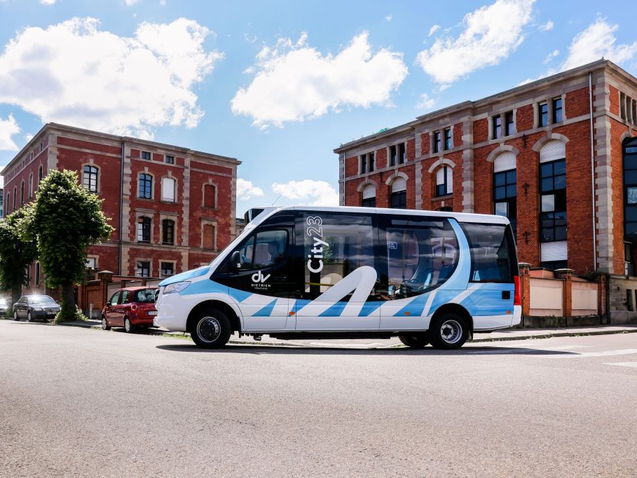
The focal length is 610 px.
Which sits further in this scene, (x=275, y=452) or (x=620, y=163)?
(x=620, y=163)

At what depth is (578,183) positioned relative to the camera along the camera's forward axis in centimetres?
3305

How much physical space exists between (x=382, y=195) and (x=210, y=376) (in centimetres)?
3872

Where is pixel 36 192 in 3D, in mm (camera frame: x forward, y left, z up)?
(32927, 15050, 2484)

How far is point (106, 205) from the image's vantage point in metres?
46.8

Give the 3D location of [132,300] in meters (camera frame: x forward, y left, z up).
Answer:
(22.53, 6.79, -2.25)

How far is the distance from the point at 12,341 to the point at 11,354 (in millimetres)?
3803

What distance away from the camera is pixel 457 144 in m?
39.6

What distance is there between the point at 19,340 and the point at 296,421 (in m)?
11.7

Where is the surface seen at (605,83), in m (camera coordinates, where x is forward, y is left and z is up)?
(32.03, -15.19, 8.26)

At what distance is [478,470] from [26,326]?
25.5m

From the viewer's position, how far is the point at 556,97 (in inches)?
1350

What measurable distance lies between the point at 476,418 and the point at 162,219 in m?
46.6

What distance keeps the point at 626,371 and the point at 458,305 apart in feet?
15.2

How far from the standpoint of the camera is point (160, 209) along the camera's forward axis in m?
49.8

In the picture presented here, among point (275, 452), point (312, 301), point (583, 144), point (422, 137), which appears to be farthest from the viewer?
point (422, 137)

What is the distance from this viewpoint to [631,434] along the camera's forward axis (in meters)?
5.05

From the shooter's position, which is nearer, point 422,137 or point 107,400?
point 107,400

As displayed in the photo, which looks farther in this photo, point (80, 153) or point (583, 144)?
point (80, 153)

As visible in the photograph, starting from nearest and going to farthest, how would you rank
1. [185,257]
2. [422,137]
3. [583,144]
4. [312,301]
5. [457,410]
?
1. [457,410]
2. [312,301]
3. [583,144]
4. [422,137]
5. [185,257]

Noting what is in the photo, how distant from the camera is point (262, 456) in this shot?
14.1 feet

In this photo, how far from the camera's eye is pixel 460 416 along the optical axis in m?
5.71

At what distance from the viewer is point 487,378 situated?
327 inches
